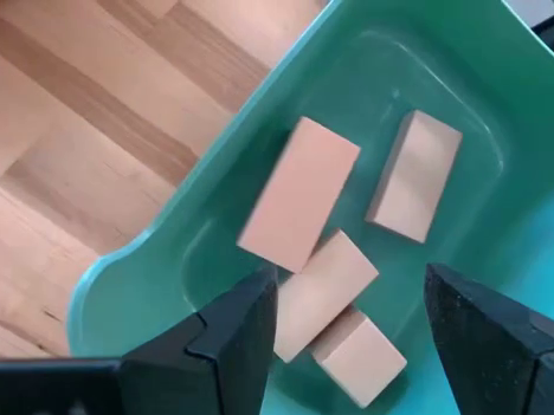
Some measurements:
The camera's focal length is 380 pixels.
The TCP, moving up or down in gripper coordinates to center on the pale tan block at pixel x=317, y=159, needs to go 20 millimeters up.
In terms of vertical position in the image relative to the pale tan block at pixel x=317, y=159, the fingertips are further down.
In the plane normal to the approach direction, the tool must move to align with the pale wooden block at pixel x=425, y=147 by 43 millimeters right and 20 millimeters up.
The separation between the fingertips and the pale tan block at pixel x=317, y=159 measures 69 millimeters.
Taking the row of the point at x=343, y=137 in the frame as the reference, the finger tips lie below it.
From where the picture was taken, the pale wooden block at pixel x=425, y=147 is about 192 millimeters away.
